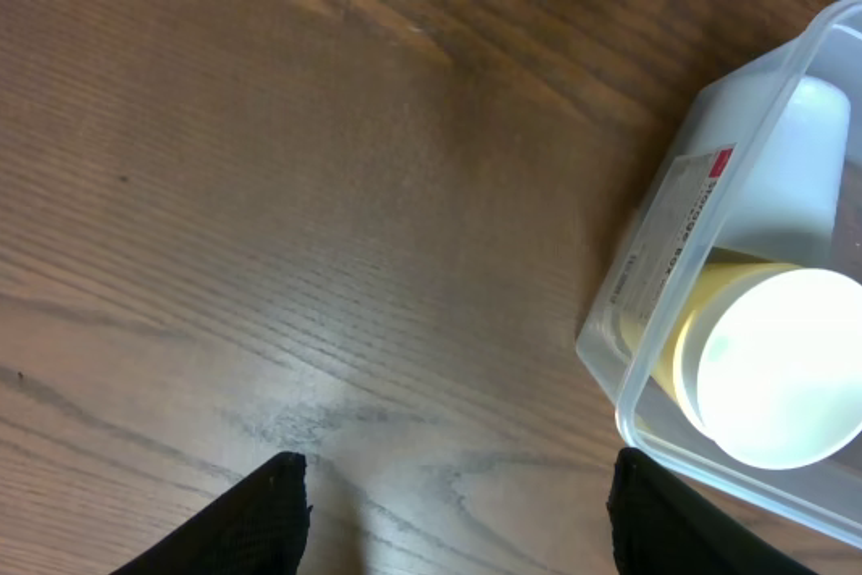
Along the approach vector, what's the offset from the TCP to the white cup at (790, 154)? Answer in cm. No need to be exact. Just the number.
15
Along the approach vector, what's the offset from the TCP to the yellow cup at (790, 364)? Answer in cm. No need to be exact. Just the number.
9
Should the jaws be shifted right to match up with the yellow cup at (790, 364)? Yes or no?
yes
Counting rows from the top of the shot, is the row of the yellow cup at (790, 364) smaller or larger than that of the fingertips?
smaller
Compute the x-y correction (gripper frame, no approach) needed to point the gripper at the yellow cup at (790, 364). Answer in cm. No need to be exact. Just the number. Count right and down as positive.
(13, 4)
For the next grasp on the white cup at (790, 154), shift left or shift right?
right
